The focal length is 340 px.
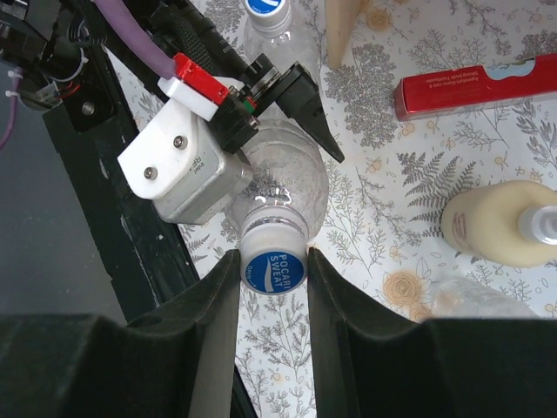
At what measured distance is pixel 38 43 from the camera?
1.282 ft

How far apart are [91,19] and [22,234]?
18.15 inches

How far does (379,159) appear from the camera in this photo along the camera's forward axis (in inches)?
16.56

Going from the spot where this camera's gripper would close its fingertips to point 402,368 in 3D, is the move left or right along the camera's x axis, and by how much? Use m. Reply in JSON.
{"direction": "right", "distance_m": 0.016}

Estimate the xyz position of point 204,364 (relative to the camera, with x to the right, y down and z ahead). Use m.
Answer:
(-0.014, 0.029, 0.065)

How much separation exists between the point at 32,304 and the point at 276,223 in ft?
1.732

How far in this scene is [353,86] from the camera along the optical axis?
1.402 feet

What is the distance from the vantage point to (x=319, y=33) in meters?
0.436

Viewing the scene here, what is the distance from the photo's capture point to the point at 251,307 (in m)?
0.445

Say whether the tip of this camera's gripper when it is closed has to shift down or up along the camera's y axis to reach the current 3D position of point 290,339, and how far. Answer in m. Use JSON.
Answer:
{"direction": "down", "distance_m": 0.142}

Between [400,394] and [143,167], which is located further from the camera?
[143,167]

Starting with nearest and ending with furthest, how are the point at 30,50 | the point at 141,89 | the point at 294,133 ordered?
the point at 294,133, the point at 30,50, the point at 141,89

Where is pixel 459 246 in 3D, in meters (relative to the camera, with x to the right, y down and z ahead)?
(0.195, 0.037, 0.366)

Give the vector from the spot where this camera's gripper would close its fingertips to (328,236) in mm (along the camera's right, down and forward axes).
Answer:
(64, 10, 280)

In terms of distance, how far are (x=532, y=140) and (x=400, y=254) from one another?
0.200 metres

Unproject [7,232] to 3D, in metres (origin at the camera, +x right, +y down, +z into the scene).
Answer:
(-0.413, 0.029, 0.514)

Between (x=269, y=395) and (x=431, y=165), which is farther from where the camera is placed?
(x=269, y=395)

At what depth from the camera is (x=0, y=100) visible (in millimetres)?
518

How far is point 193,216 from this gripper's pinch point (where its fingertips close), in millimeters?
41

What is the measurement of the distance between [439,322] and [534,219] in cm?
28.1

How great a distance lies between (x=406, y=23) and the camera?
1.372 ft

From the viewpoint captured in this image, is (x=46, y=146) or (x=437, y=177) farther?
(x=46, y=146)

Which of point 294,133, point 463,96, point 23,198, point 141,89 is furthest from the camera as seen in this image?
point 23,198

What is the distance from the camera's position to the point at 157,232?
472 millimetres

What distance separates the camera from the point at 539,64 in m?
0.348

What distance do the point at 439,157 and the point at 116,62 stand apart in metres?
0.457

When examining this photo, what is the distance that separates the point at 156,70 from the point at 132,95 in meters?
0.417
